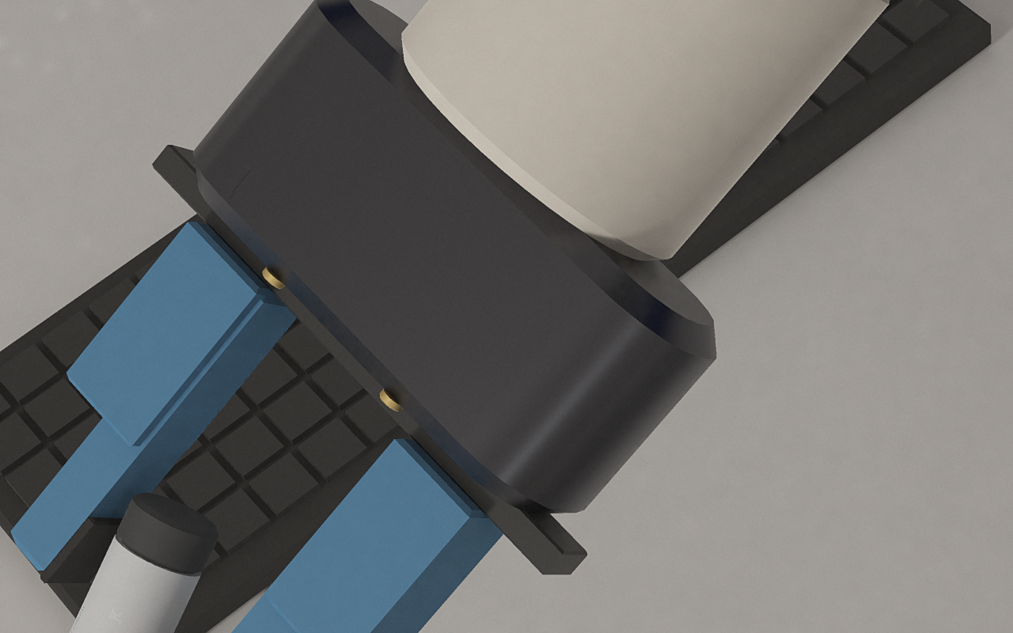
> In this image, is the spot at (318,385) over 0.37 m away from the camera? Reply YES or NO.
YES
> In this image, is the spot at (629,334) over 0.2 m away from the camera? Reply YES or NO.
YES
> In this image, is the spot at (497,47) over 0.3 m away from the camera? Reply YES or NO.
YES
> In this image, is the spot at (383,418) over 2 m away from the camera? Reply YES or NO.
NO
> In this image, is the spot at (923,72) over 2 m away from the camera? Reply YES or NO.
NO
